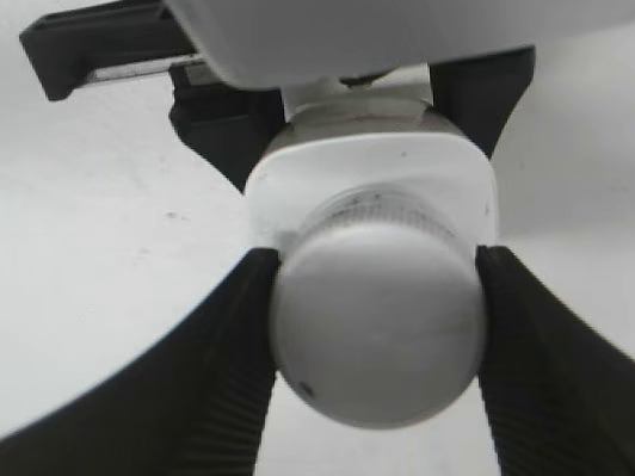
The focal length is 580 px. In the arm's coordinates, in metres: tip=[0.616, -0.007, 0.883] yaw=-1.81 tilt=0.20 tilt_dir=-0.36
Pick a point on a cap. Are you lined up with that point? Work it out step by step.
Cap: pixel (378, 335)
Spot straight below the gripper: (379, 290)
Error right in the picture ≈ -0.002 m
Error up in the picture ≈ 0.003 m
Picture right, in the arm's axes = (cos(yaw), sin(yaw)) = (cos(-1.81), sin(-1.81)) = (-0.237, -0.972)
Picture up, in the arm's axes = (-sin(yaw), cos(yaw)) = (0.972, -0.237)
Move = error right · picture right + error up · picture up = -0.002 · (-0.237, -0.972) + 0.003 · (0.972, -0.237) = (0.003, 0.001) m
Target = tip + move = (0.616, -0.007) + (0.003, 0.001) = (0.619, -0.006) m
Length of the move = √(0.003² + 0.001²) = 0.003 m
Lined up (within 0.02 m)? 0.003 < 0.02, so yes
